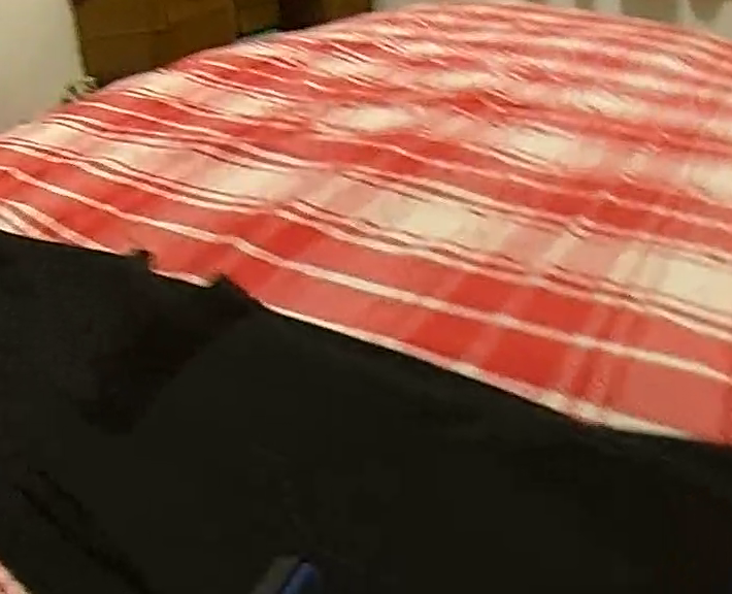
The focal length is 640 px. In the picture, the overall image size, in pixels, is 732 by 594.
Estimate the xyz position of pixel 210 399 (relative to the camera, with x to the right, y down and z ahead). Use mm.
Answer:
(-62, 38, 241)

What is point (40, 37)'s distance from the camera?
198.0 centimetres

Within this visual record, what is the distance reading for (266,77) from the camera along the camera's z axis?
73.4 centimetres

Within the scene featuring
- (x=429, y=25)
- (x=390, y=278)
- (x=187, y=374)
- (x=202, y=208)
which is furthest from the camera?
(x=429, y=25)

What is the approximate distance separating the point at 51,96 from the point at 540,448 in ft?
7.982

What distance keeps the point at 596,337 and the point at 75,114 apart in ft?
2.150

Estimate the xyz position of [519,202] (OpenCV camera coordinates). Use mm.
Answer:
(96, -62, 395)

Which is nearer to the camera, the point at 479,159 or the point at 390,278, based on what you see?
the point at 390,278

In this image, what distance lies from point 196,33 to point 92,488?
6.686ft

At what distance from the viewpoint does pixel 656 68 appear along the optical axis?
2.557 ft

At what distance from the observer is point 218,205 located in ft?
1.424

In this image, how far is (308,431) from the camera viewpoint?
22.1 cm

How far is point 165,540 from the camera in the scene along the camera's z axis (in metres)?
0.191

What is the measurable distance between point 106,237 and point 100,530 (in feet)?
0.864

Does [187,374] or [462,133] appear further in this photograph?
[462,133]

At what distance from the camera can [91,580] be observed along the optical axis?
18.9cm

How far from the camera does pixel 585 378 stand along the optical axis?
0.240 meters

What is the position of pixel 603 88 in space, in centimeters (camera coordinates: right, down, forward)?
(25.3, -24.4, 65.2)

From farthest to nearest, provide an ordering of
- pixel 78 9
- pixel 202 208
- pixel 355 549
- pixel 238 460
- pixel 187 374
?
1. pixel 78 9
2. pixel 202 208
3. pixel 187 374
4. pixel 238 460
5. pixel 355 549

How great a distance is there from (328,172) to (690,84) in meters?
0.527

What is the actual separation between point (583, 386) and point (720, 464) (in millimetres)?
66

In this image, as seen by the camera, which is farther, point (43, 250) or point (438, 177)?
point (438, 177)

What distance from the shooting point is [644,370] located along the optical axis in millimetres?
239
